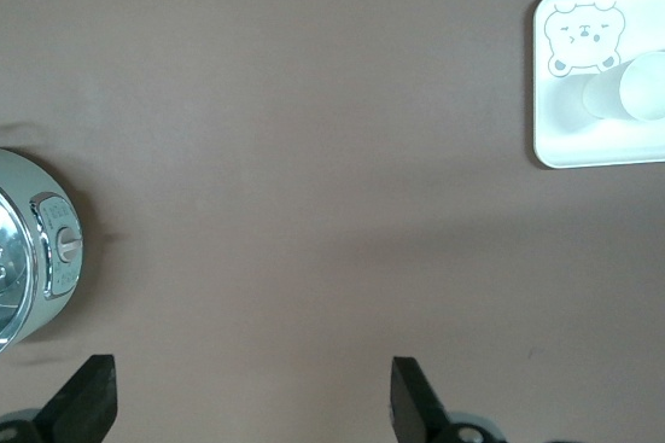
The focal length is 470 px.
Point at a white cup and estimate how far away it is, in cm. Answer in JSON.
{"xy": [625, 92], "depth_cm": 53.2}
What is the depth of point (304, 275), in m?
0.628
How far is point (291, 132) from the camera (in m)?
0.605
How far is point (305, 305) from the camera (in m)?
0.633
